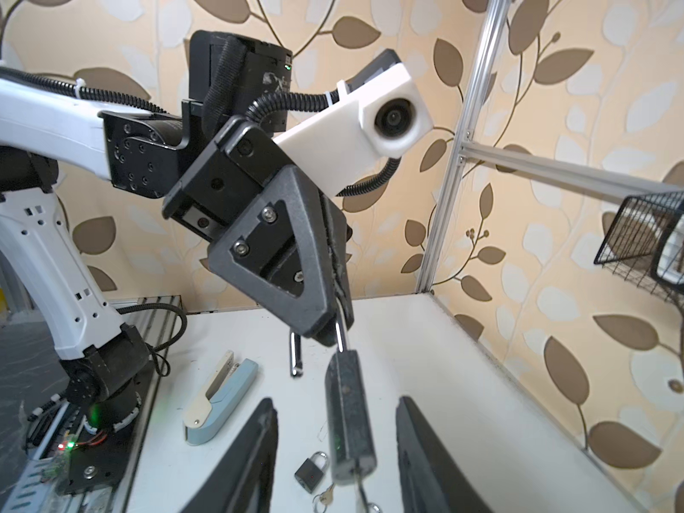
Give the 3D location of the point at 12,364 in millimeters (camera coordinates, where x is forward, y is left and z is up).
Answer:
(501, 579, -178)

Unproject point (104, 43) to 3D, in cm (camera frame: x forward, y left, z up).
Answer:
(49.4, 42.2, 35.3)

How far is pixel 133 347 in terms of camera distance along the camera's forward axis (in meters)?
0.413

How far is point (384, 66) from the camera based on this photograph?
14.8cm

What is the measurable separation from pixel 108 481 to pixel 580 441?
77.0 centimetres

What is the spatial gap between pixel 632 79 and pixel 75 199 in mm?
1036

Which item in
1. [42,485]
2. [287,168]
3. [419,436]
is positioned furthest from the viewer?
[42,485]

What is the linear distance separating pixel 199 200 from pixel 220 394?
1.393 ft

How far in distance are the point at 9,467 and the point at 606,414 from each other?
0.906 m

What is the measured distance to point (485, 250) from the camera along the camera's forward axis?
0.748 metres

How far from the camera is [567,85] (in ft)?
1.839

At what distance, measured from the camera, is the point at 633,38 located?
46.5 centimetres

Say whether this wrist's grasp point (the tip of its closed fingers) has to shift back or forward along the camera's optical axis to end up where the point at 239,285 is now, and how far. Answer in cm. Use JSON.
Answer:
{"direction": "forward", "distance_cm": 3.8}

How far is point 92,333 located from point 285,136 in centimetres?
38.7

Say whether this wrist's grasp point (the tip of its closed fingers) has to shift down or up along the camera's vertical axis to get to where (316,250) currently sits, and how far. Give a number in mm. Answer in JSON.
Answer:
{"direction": "up", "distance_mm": 51}

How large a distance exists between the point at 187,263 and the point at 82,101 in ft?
1.702

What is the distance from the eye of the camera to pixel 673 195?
41.3cm

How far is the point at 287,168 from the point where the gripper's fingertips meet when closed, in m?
0.104

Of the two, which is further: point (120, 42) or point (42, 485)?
point (120, 42)

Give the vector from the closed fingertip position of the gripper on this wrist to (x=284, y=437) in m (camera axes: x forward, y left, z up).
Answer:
(0.373, 0.090, -0.224)

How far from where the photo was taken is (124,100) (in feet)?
0.802

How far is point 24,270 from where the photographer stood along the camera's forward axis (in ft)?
1.054

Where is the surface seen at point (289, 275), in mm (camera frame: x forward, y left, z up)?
(160, 29, -10)

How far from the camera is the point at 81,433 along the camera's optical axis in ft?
1.342

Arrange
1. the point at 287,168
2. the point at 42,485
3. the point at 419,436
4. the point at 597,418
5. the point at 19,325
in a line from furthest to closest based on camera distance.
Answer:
the point at 19,325 > the point at 597,418 > the point at 42,485 > the point at 287,168 > the point at 419,436

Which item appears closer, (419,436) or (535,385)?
(419,436)

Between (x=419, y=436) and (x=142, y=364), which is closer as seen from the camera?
(x=419, y=436)
